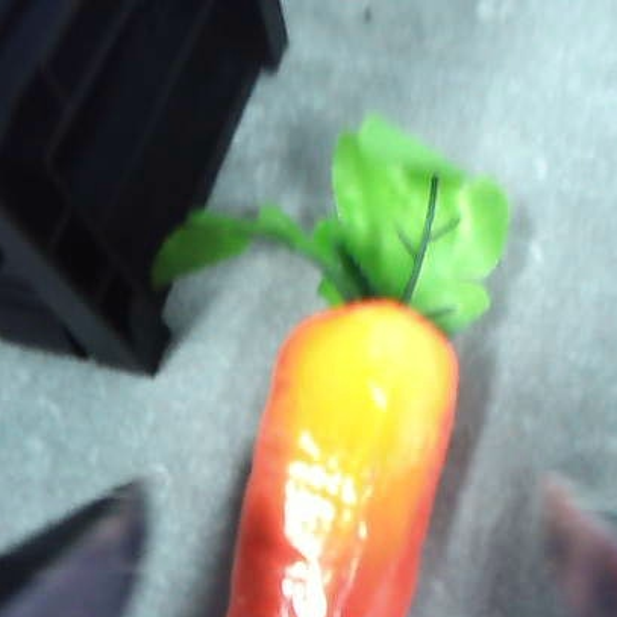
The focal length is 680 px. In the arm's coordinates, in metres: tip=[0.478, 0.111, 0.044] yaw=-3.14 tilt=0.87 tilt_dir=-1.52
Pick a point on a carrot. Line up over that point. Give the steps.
Carrot: pixel (338, 502)
Spot straight below the gripper: (349, 493)
Gap right in the picture: about -0.001 m
Gap up in the picture: about -0.005 m
Picture right, in the arm's axes = (cos(yaw), sin(yaw)) = (cos(-3.14), sin(-3.14)) = (-1.000, -0.002)
Picture up, in the arm's axes = (-sin(yaw), cos(yaw)) = (0.002, -1.000)
Move = gap right * picture right + gap up * picture up = -0.001 * (-1.000, -0.002) + (-0.005) * (0.002, -1.000) = (0.001, 0.005) m
Target = tip + move = (0.478, 0.111) + (0.001, 0.005) = (0.479, 0.116) m
Length of the move = sqrt(0.001^2 + 0.005^2) = 0.005 m
Lined up already (within 0.02 m)? 0.005 < 0.02, so yes
